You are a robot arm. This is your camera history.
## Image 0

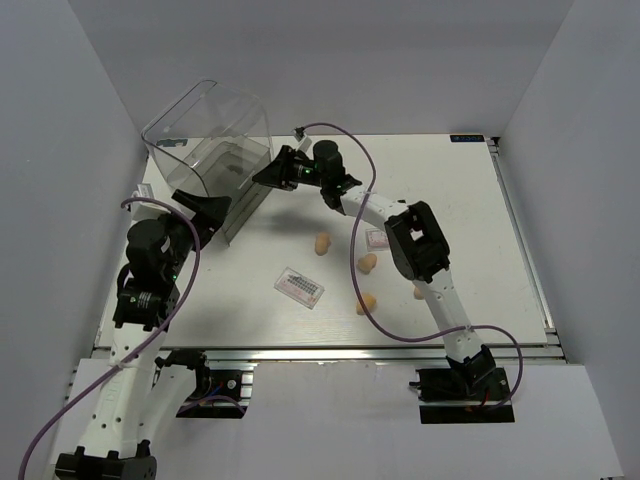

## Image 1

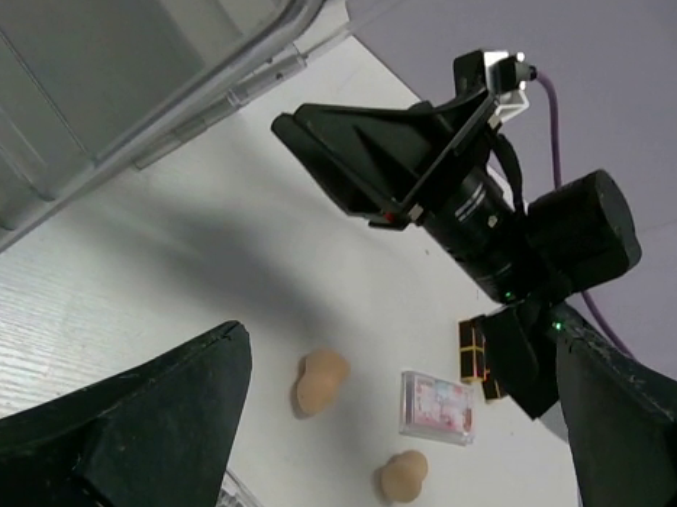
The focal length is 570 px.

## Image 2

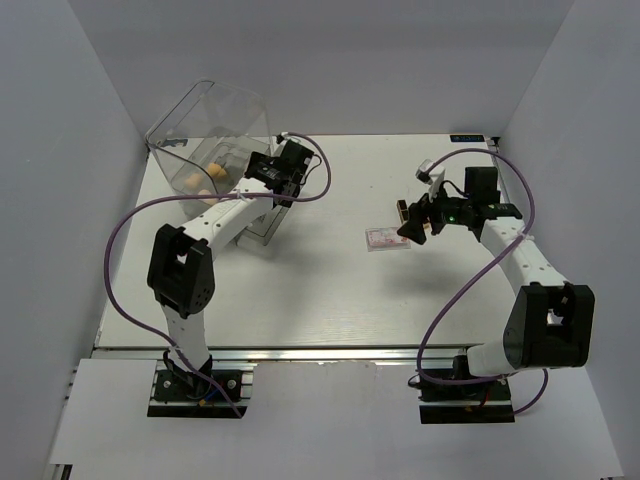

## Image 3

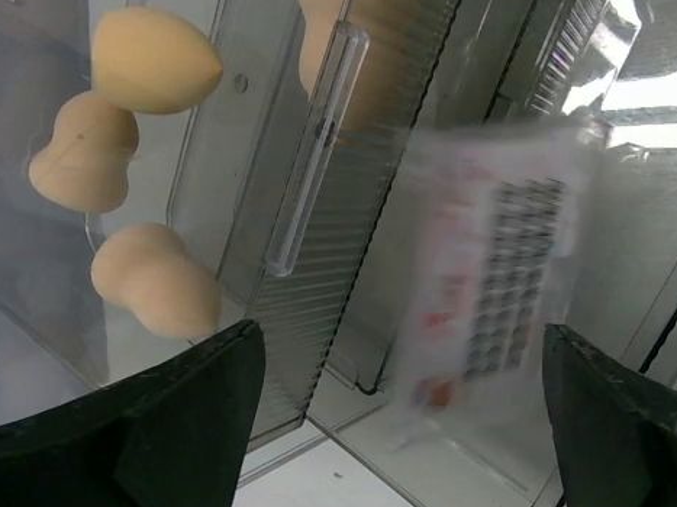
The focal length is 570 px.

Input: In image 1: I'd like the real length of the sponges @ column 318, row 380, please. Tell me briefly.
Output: 5.6 centimetres, roughly.
